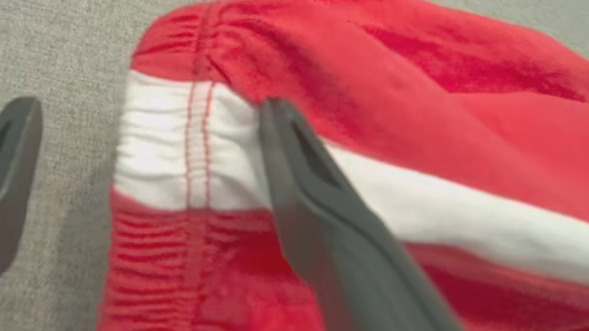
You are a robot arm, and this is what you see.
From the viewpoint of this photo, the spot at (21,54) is 15.5 centimeters away.
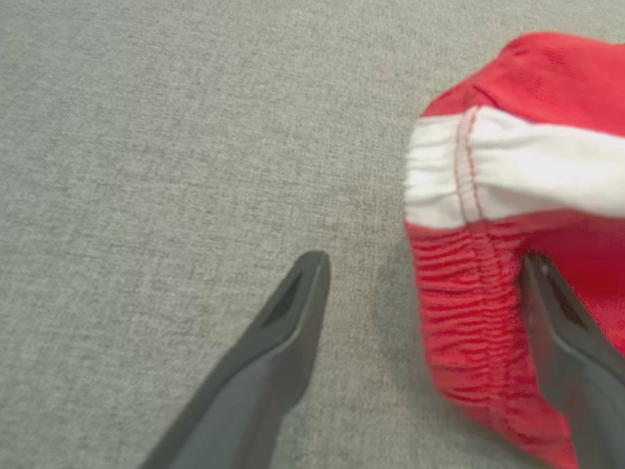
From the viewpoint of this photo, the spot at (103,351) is 12.4 centimeters away.
